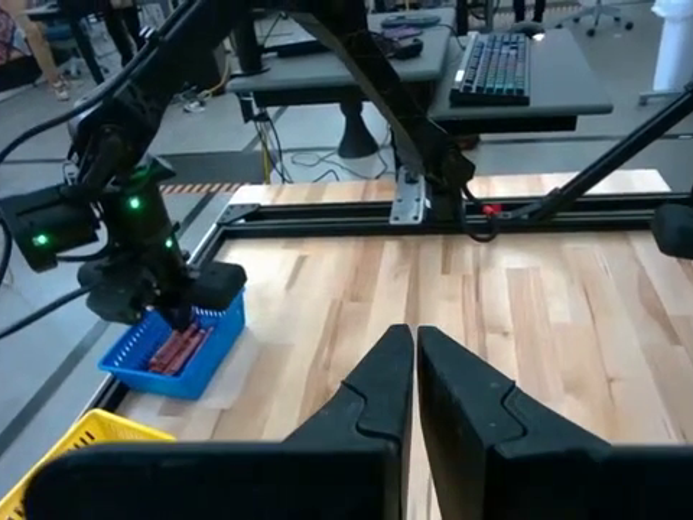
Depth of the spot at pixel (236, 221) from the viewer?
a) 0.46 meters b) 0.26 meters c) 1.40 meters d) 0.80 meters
d) 0.80 meters
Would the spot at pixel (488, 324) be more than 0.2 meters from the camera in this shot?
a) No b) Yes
b) Yes
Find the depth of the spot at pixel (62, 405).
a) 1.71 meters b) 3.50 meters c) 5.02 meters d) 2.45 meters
a) 1.71 meters
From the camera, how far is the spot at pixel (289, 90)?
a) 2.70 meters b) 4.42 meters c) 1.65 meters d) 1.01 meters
d) 1.01 meters
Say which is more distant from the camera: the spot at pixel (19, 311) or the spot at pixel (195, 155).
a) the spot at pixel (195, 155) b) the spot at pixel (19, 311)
a) the spot at pixel (195, 155)
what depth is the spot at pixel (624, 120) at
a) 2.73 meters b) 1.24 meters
a) 2.73 meters
